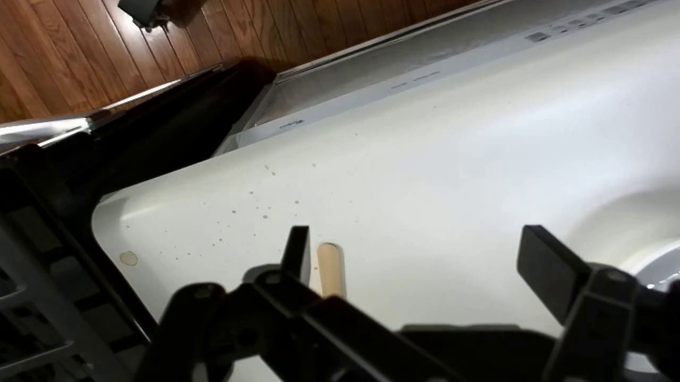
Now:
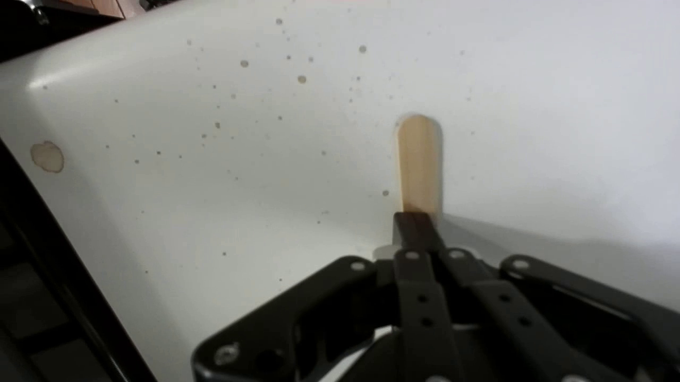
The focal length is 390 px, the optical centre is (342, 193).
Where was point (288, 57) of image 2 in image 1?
[257, 207]
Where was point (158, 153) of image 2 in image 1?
[188, 254]
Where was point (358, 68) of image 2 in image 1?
[294, 211]
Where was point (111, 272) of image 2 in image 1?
[163, 313]
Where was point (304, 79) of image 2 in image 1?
[266, 217]
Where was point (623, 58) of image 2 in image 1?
[436, 199]
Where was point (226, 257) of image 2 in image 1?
hidden
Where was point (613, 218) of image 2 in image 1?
[444, 275]
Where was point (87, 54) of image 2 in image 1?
[149, 209]
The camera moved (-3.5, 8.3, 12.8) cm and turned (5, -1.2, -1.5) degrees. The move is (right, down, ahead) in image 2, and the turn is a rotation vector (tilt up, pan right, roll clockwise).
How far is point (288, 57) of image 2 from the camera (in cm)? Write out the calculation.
Same point in image 1: (257, 207)
Lens distortion: small
Without the rotation = (257, 207) rotated by (-5, 1.2, 1.5) degrees = (264, 239)
Parallax in y = 239 - 57 = 182 px
Pixels from centre = 239 - 193 = 46 px
Depth = (focal length * move down - pixels from centre * move ahead) / parallax = (390 * 8.3 - 46 * 12.8) / 182 = (3237 - 588.8) / 182 = 2648.2 / 182 = 14.6 cm
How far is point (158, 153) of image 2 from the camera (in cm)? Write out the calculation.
Same point in image 1: (188, 254)
Lens distortion: small
Without the rotation = (188, 254) rotated by (-5, 1.2, 1.5) degrees = (193, 285)
Parallax in y = 285 - 153 = 132 px
Pixels from centre = 285 - 193 = 92 px
Depth = (focal length * move down - pixels from centre * move ahead) / parallax = (390 * 8.3 - 92 * 12.8) / 132 = (3237 - 1177.6) / 132 = 2059.4 / 132 = 15.6 cm
